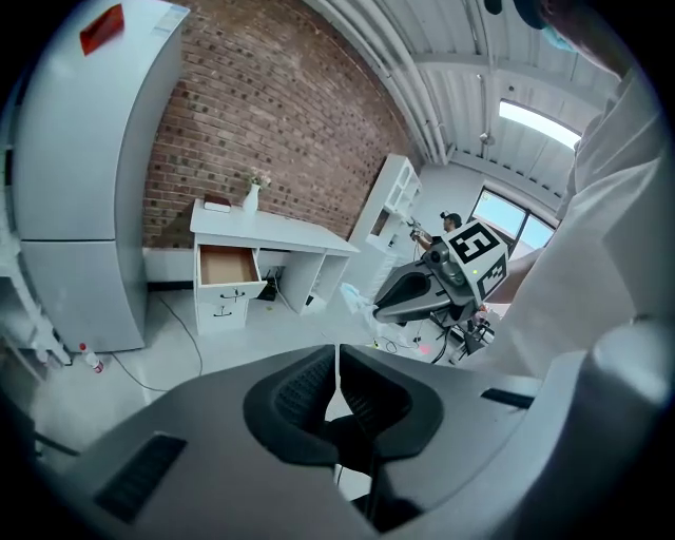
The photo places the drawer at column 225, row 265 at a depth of 81 cm.
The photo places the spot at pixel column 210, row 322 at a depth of 87 cm.
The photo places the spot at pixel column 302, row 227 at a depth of 138 cm.
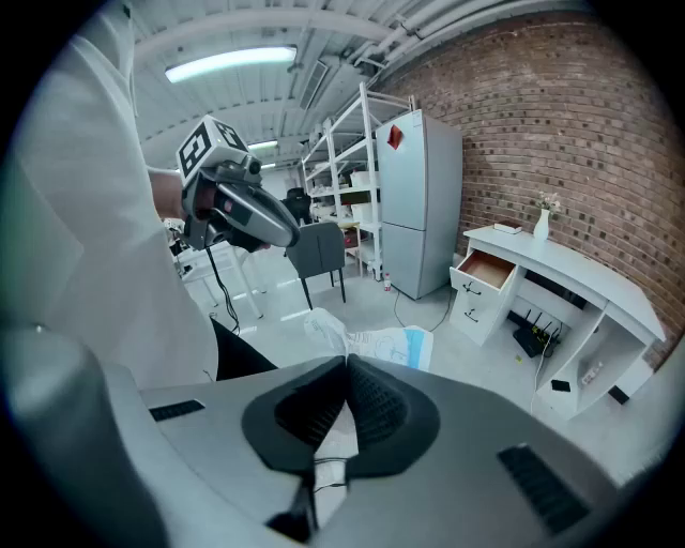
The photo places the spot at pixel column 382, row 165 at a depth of 129 cm.
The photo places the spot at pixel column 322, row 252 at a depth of 123 cm.
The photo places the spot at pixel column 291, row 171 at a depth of 504 cm.
